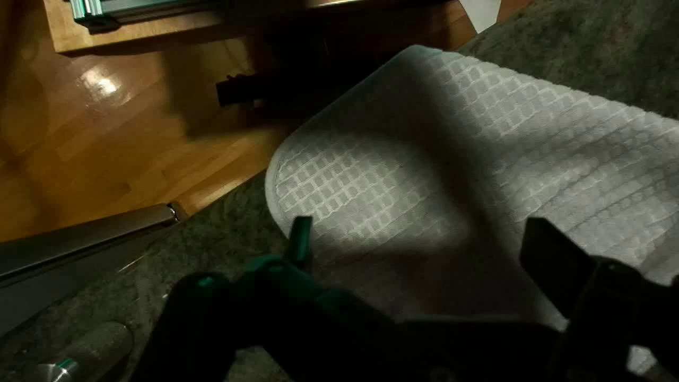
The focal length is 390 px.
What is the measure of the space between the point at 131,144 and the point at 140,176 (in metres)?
0.115

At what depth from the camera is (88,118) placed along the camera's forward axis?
1348mm

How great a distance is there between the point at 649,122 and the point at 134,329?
1.801ft

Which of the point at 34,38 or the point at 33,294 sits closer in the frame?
the point at 33,294

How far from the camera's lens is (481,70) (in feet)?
1.152

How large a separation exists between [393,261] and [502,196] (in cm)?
12.4

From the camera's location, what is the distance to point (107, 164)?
136.4cm

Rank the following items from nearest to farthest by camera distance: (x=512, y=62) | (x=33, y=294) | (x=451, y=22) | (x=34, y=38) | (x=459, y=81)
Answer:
(x=459, y=81) → (x=512, y=62) → (x=33, y=294) → (x=451, y=22) → (x=34, y=38)

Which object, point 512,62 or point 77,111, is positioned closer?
point 512,62

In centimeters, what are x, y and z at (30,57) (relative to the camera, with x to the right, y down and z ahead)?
(-106.3, -46.3, 133.0)

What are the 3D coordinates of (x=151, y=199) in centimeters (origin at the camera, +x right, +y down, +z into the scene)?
(-67.0, 2.5, 136.7)

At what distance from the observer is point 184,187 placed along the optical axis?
135.6 cm

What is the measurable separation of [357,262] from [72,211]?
1.397 metres

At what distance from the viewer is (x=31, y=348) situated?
1.392ft

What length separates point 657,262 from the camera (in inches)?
15.28

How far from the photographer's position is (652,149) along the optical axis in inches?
14.27

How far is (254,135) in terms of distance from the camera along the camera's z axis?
4.356 feet

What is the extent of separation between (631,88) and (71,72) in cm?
156.7

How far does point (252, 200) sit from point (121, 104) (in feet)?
3.902

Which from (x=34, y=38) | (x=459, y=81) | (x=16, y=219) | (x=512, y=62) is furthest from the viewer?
(x=16, y=219)

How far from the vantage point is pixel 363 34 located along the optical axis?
1.214m

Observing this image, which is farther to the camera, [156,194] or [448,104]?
[156,194]

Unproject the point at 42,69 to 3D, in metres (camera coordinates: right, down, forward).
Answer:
(-1.025, -0.421, 1.334)
